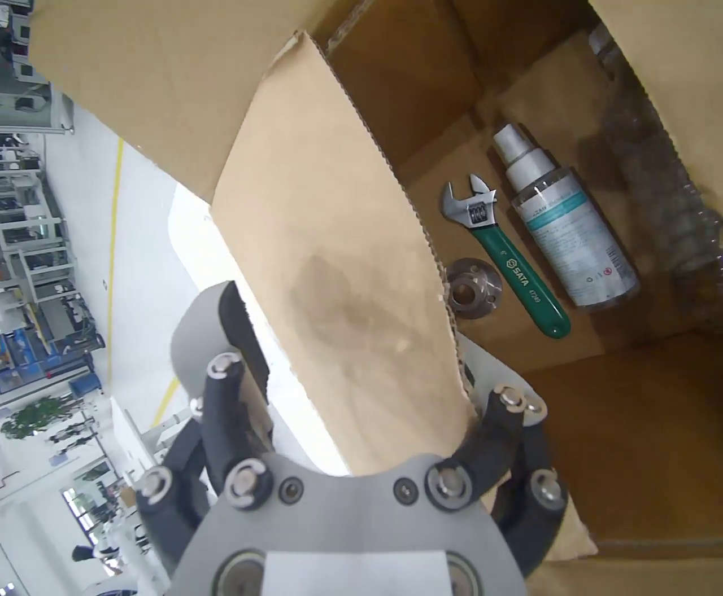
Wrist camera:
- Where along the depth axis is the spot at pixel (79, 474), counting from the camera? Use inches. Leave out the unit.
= 160.3
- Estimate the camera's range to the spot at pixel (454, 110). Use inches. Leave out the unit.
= 7.5
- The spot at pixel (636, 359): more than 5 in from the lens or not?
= Yes.
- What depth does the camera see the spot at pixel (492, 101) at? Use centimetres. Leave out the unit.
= 19.3
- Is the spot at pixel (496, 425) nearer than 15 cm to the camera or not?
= Yes.
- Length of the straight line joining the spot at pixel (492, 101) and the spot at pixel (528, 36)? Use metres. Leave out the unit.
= 0.045
